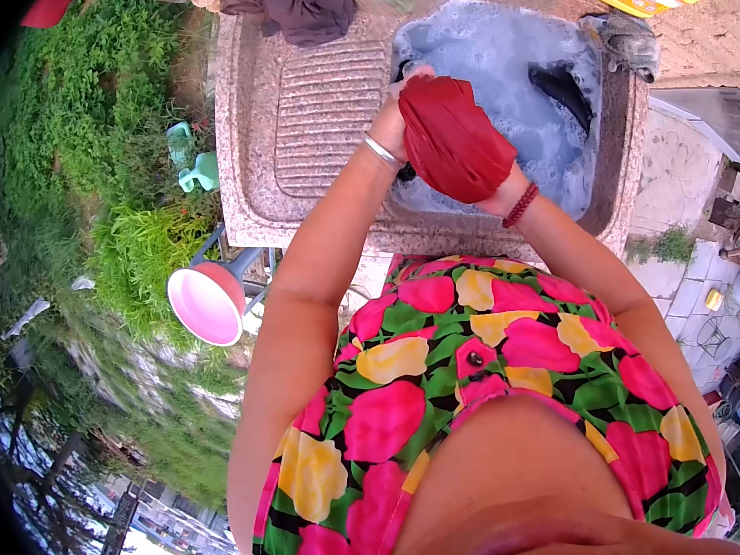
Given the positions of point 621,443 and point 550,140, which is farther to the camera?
point 550,140

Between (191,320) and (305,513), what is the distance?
1.125 meters

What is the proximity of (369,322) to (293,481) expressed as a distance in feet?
0.450

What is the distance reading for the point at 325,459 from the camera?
0.152m

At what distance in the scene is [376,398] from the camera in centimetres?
18.3

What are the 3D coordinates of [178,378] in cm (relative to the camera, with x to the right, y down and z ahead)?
(-179.1, 90.8, 229.8)

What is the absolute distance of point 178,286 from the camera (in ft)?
3.462

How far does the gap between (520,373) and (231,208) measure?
53.9 cm

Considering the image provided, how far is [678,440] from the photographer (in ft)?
0.309

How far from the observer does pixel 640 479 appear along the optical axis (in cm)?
9.2

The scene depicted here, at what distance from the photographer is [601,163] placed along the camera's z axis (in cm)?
44.2

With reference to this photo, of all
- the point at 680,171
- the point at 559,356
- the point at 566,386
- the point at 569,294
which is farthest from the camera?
the point at 680,171

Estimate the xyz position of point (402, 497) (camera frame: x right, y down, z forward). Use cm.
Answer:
(1.3, 11.7, 13.1)

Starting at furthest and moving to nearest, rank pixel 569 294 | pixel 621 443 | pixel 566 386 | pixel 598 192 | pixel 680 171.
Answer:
pixel 680 171 → pixel 598 192 → pixel 569 294 → pixel 566 386 → pixel 621 443

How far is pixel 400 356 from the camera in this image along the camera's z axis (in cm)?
20.4

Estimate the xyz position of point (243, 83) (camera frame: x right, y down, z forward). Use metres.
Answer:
(-0.241, -0.343, 0.436)

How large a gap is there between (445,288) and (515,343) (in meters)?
0.078

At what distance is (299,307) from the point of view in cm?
29.8

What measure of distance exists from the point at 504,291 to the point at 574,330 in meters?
0.069

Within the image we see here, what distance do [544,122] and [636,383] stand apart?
20.15 inches

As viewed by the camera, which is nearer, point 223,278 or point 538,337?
point 538,337

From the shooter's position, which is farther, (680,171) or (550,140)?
(680,171)

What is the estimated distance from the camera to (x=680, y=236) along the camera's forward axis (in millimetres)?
1031
